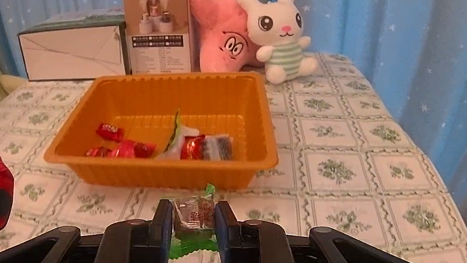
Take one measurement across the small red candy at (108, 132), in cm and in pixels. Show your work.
True size ≈ 4.0 cm
Edge pixels: (97, 129), (122, 136)
Apparent size = √((122 − 97)² + (136 − 129)²) = 26 px
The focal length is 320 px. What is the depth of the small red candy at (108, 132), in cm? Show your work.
Distance = focal length × true size / apparent size = 320 × 4.0 / 26 = 49.2 cm
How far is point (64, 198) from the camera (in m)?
0.376
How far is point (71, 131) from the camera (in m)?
0.399
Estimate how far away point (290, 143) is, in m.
0.438
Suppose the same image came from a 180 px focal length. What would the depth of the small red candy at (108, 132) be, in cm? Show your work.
Distance = focal length × true size / apparent size = 180 × 4.0 / 26 = 27.7 cm
